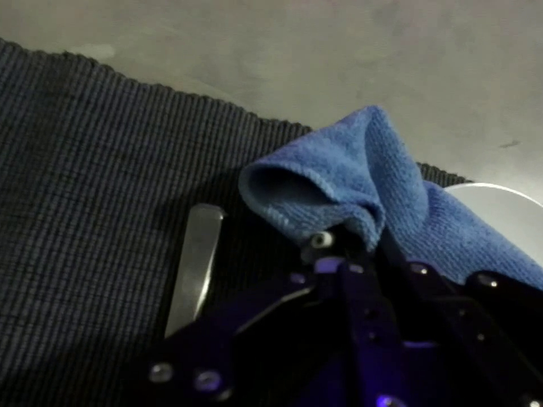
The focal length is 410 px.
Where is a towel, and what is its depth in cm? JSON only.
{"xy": [399, 186], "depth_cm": 16.3}
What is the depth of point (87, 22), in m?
0.192
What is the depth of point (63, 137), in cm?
17.1
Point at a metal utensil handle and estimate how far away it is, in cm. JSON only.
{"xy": [195, 266], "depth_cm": 16.9}
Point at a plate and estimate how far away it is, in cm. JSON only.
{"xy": [535, 232], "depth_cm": 21.8}
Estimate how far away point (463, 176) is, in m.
0.229
